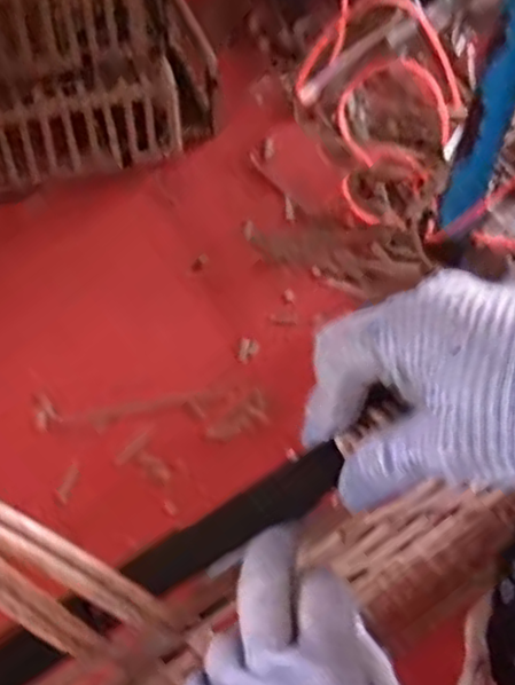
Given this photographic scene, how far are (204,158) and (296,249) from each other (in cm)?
30.0

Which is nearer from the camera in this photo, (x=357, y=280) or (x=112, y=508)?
(x=112, y=508)

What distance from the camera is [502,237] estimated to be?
4.187 feet

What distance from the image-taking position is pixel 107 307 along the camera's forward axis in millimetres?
1223

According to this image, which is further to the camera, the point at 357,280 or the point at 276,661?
the point at 357,280

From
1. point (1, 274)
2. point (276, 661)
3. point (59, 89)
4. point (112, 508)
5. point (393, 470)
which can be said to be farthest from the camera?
point (59, 89)

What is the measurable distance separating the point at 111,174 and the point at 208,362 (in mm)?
441

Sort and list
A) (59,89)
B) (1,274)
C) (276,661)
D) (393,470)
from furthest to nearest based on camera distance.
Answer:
1. (59,89)
2. (1,274)
3. (393,470)
4. (276,661)

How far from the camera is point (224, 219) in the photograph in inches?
54.99

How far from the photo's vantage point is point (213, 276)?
1303 mm

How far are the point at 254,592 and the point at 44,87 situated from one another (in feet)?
4.11

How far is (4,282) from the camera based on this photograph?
1163 millimetres

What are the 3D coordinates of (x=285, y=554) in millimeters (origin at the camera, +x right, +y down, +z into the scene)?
(10, 75, 253)

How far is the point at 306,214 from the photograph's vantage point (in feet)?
4.56

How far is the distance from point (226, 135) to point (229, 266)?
344mm

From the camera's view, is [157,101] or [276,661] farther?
[157,101]

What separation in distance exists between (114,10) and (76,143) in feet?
0.69

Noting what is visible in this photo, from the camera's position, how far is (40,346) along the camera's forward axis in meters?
1.16

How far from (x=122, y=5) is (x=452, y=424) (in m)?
1.22

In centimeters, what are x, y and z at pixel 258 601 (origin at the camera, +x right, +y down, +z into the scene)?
(0.1, 8.7, 23.7)

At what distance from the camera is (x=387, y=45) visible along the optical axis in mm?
1670

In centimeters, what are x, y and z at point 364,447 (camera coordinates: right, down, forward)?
(3.9, 4.0, 27.2)

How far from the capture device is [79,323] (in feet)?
3.90
